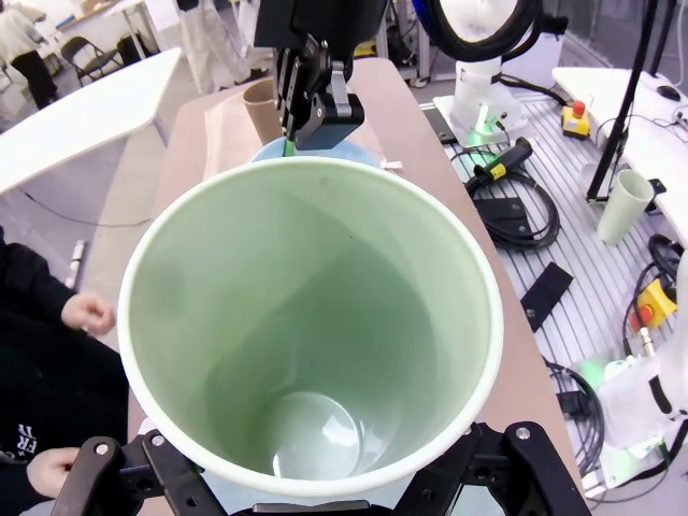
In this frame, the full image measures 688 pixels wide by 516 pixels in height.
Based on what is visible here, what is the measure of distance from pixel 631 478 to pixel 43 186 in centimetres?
279.1

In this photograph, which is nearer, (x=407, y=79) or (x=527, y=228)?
(x=527, y=228)

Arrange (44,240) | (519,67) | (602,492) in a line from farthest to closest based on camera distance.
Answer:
(519,67)
(44,240)
(602,492)

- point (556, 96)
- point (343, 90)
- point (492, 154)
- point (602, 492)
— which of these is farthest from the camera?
point (556, 96)

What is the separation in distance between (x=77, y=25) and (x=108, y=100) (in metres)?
3.310

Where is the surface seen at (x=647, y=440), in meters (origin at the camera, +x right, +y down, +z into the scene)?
(0.513, 0.287, 0.446)

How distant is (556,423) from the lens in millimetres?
418

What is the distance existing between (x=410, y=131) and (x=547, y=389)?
558 mm

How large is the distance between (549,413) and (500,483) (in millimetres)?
428

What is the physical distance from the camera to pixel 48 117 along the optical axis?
1.240 meters

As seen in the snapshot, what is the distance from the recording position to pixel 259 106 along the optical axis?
0.604 m

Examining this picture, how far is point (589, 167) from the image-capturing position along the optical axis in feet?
2.535

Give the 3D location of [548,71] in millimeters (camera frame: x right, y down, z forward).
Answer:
(1379, -1262, 2052)

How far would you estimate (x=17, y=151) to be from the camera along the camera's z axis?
1.137 m

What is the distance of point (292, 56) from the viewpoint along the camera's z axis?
9.46 inches

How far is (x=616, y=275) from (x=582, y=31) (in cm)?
349.1

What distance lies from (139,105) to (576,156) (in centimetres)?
130.6

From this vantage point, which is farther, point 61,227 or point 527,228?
point 61,227

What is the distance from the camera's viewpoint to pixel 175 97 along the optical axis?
108.64 inches

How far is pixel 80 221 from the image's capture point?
1.982m

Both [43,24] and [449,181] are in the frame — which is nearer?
[449,181]

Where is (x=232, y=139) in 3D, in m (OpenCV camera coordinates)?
(-0.230, -0.281, 0.815)

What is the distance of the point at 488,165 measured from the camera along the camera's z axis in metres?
0.829
